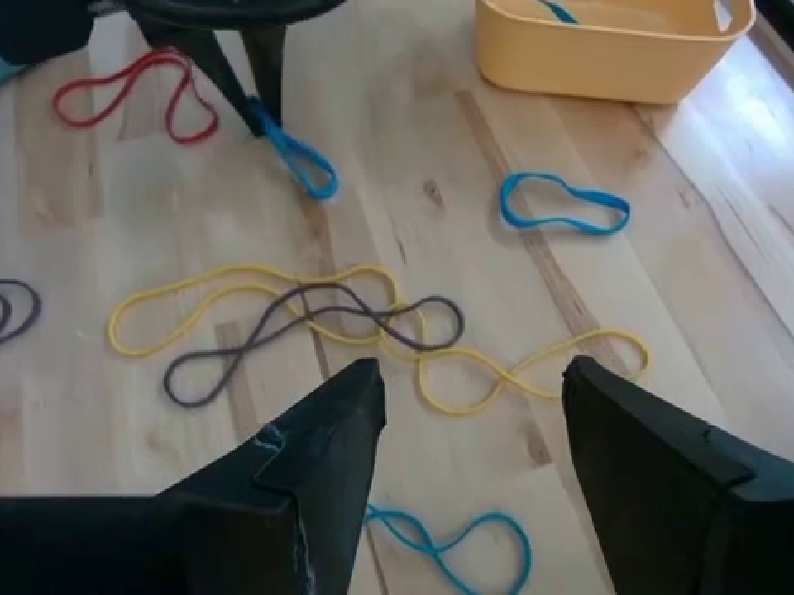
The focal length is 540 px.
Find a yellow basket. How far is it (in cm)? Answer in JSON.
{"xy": [637, 52], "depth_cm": 29.0}
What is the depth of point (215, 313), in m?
0.263
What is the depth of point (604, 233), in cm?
29.3
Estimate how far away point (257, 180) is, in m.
0.298
